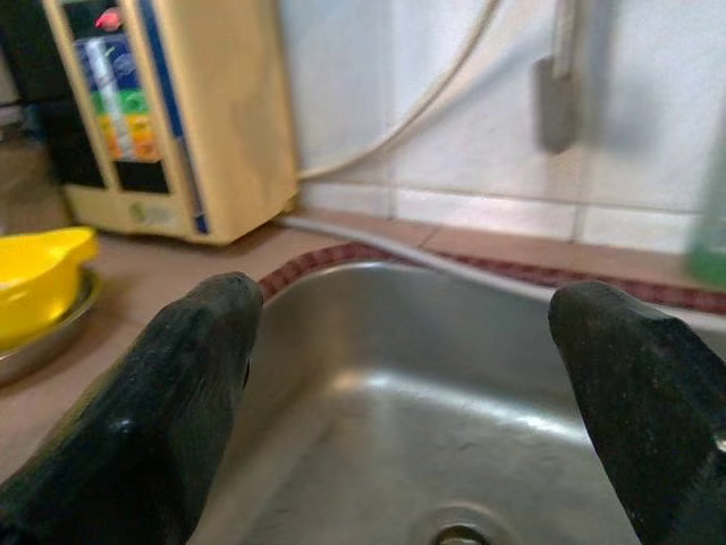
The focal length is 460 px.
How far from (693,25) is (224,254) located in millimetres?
428

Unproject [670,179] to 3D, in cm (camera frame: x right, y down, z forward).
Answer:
(25.2, -7.2, 37.3)

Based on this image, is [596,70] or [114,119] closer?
[596,70]

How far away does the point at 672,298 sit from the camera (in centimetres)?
33.3

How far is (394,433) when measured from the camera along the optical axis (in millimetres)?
429

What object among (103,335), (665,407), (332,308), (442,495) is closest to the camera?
(665,407)

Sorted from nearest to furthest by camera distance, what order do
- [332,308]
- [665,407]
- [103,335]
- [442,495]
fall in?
1. [665,407]
2. [103,335]
3. [442,495]
4. [332,308]

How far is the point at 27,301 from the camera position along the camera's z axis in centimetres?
29.9

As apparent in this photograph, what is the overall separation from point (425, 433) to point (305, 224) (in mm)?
243

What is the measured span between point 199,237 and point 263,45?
193 mm

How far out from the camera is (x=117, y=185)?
1.449 feet

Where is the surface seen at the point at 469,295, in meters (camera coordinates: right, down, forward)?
(0.091, 0.025, 0.396)

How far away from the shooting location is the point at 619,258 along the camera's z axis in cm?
39.2

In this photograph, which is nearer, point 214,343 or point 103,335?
point 214,343

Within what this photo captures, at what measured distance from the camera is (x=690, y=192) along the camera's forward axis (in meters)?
0.370

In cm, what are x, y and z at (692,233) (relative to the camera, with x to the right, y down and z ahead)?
(27.4, -2.8, 38.0)

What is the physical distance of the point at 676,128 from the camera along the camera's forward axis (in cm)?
35.8

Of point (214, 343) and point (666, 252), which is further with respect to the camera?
point (666, 252)

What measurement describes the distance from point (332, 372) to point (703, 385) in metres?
0.414

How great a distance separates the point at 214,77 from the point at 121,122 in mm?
97

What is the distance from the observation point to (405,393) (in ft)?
1.488

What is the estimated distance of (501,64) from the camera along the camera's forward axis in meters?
0.394

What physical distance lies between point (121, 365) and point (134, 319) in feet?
1.081
